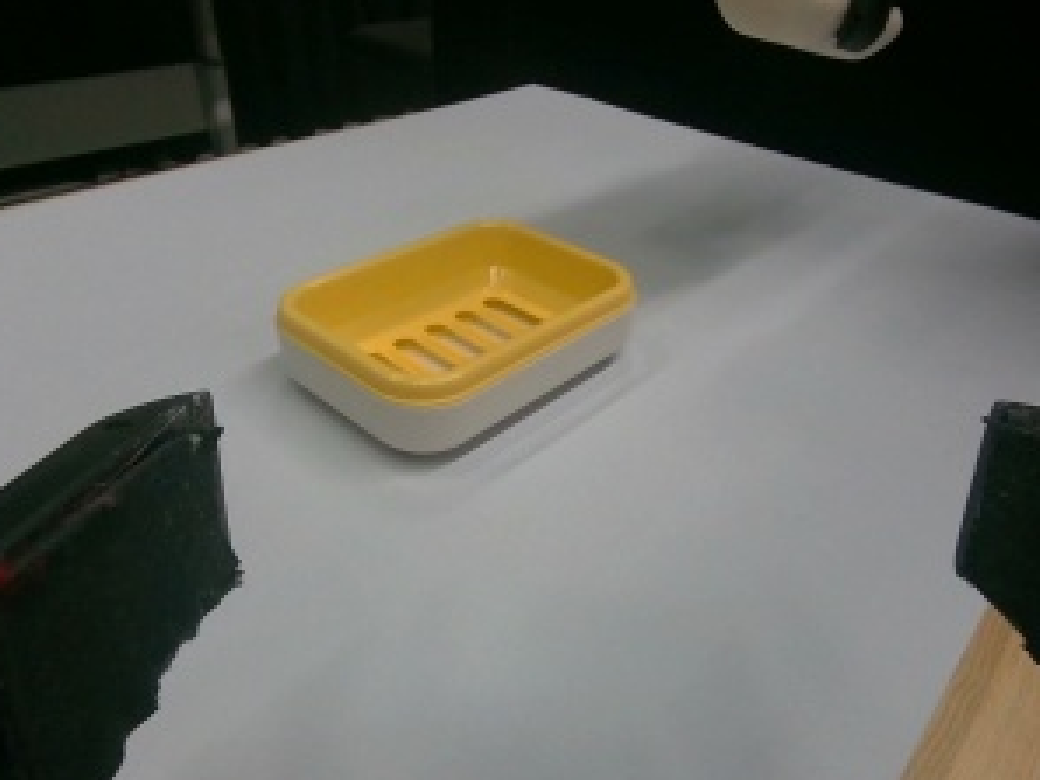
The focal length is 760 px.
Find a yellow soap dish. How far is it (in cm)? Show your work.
Position in the image: (435, 337)
Opposite edges: (310, 388), (628, 277)
Apparent size = √((628 - 310)² + (388 - 277)²) = 337 px
Actual size ≈ 13.4 cm
Distance from the camera = focal length × actual size / apparent size = 760 × 13.4 / 337 = 30.2 cm
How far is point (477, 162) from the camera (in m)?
0.54
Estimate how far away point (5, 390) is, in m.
0.30
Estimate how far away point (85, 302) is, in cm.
35.4
